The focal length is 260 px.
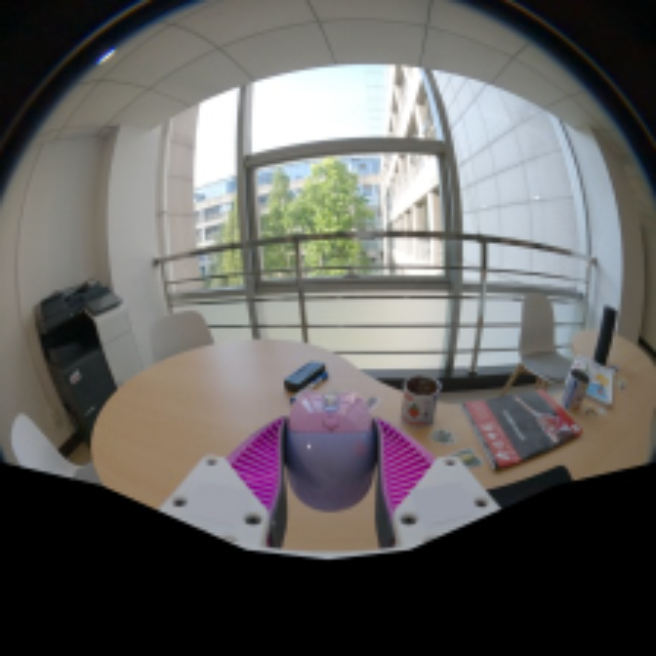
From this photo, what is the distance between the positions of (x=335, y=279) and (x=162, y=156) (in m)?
2.101

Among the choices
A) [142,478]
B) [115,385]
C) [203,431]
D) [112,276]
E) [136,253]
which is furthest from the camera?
[136,253]

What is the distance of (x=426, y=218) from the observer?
5.129 ft

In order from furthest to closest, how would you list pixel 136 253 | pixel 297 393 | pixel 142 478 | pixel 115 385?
pixel 136 253
pixel 115 385
pixel 297 393
pixel 142 478

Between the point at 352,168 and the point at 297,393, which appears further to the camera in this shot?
the point at 352,168

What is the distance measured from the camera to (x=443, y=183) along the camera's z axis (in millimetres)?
1444

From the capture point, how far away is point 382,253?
1.670 metres

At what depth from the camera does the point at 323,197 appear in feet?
5.409

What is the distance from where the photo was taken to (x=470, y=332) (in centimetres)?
170.5

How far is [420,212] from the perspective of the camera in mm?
1559

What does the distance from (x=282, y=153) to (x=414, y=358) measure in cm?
183.9

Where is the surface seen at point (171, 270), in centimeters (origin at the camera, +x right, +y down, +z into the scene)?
(-146.0, -52.3, 201.7)

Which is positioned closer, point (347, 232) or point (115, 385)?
point (115, 385)

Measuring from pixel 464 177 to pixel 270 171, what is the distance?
143.8cm

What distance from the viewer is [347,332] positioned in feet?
6.086

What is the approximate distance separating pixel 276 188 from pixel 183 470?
6.101 feet

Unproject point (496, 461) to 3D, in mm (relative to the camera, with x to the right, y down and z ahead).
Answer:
(292, 233, 324)

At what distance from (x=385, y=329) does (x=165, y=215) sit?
2.187 metres

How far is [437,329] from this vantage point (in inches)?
68.93

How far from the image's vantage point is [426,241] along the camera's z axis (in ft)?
5.230

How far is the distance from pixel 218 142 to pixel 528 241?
2.641m

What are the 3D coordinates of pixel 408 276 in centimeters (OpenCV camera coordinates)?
(55.8, -35.1, 170.6)

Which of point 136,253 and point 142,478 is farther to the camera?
point 136,253
